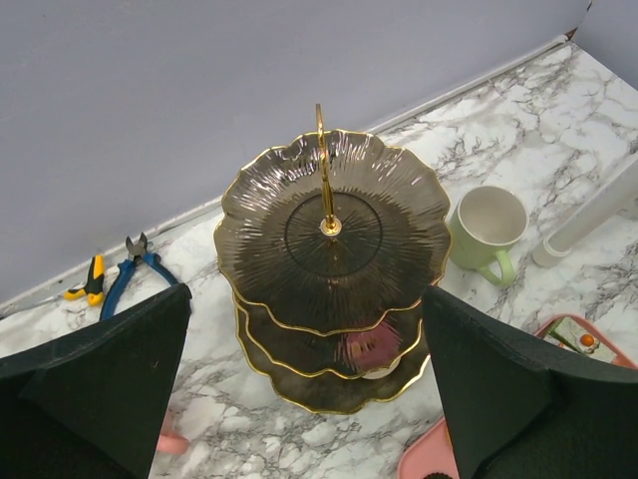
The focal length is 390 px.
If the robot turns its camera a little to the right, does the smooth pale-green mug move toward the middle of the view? yes
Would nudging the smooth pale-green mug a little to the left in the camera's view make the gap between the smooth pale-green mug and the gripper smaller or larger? smaller
